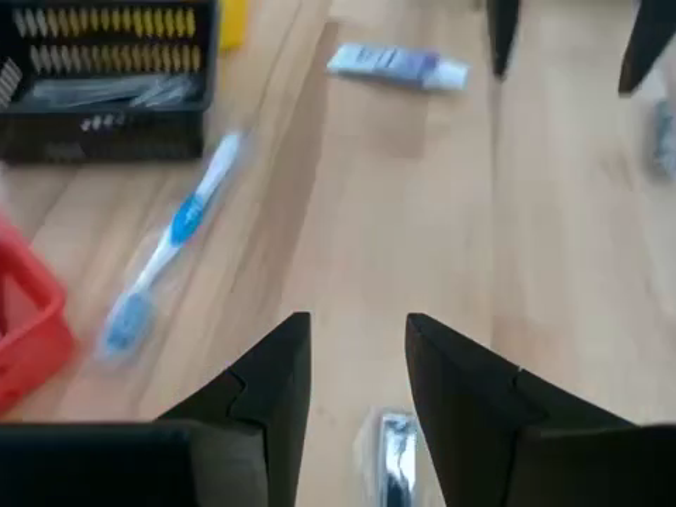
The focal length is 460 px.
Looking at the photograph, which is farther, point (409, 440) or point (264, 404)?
point (409, 440)

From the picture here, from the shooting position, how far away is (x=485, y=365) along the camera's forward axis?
0.252 ft

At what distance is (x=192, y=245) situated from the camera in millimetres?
250

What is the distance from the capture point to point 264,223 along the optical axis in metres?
0.263

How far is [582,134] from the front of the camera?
329mm

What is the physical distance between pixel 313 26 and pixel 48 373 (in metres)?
0.321

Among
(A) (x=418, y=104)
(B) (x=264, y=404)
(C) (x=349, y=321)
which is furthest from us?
(A) (x=418, y=104)

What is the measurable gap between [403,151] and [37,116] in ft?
0.702

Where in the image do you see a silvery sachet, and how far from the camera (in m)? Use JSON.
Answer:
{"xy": [393, 454], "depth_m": 0.192}

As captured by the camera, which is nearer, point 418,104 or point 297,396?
point 297,396

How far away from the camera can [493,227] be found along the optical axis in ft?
0.904

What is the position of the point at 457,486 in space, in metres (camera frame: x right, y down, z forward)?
(0.020, 0.040, 0.078)

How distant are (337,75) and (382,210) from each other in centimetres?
13.1

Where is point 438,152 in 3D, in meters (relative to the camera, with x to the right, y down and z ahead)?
(0.067, -0.067, 0.307)

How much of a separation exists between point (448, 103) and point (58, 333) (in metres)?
0.286

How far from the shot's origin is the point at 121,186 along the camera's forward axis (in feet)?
0.883

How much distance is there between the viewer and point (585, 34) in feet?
1.313

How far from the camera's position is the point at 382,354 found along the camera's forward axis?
0.741ft

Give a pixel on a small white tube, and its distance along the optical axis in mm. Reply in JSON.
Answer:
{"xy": [397, 64], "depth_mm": 335}
